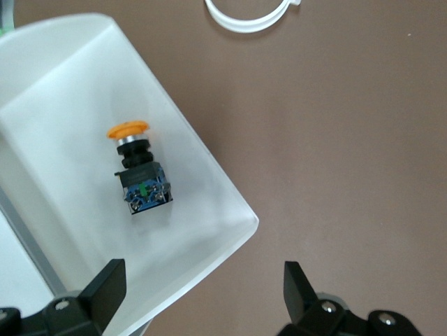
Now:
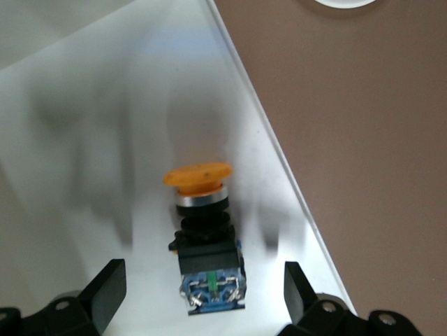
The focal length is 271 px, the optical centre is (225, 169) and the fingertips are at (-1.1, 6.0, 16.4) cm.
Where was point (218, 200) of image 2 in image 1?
[141, 139]
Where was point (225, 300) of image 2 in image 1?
[153, 200]
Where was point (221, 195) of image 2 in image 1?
[142, 136]
